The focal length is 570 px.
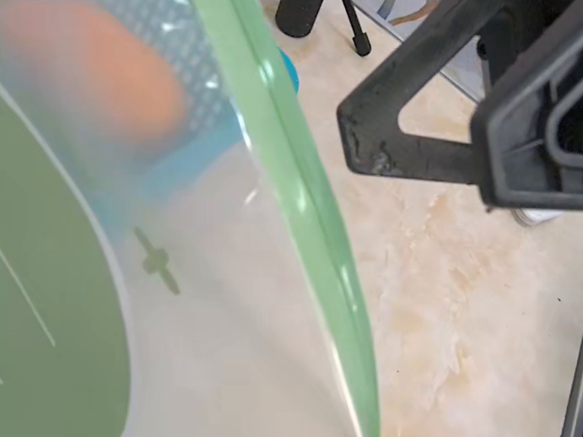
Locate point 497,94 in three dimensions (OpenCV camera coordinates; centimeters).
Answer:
(3.4, -1.9, 8.9)

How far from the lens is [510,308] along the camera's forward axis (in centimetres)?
47.7

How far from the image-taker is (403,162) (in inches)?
4.95

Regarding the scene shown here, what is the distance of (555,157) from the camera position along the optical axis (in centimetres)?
9.3

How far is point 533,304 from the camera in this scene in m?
0.486

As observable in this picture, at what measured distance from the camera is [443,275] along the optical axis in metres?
0.470

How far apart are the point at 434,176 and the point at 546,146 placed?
0.039m

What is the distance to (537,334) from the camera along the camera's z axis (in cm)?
47.0

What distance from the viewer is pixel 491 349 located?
448mm

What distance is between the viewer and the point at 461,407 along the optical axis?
1.354 ft

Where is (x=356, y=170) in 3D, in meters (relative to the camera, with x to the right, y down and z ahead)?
(0.015, -0.010, 0.122)

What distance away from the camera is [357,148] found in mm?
120

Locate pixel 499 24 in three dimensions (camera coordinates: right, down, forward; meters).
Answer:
(0.055, -0.048, 0.140)
